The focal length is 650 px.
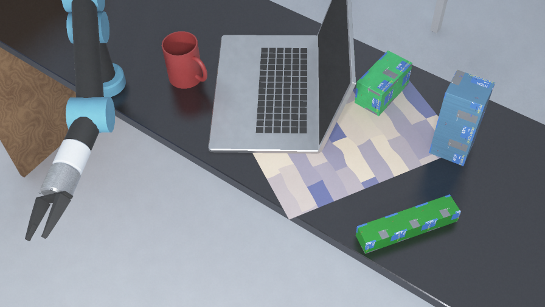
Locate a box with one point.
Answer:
(460, 116)

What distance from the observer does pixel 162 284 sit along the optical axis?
2138mm

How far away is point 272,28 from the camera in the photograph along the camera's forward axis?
1638 millimetres

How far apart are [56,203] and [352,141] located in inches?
25.07

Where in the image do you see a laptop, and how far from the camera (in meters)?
(283, 88), 1.499 meters

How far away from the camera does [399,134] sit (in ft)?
4.67

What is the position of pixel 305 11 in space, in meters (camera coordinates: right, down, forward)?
(0.146, -0.637, 2.924)

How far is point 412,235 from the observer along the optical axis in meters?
1.26

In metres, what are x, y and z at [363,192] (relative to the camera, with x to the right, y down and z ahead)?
(0.186, 0.079, 1.336)

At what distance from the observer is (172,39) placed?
149.4 cm

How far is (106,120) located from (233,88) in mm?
395

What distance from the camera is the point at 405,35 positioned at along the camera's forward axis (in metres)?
2.81

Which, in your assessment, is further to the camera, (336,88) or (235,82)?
(235,82)

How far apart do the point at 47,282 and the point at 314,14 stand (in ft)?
5.21

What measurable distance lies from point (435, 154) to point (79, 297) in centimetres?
130.5

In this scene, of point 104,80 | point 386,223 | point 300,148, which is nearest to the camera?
point 386,223

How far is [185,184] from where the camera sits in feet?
7.79

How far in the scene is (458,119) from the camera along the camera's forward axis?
127.3cm

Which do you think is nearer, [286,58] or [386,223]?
[386,223]
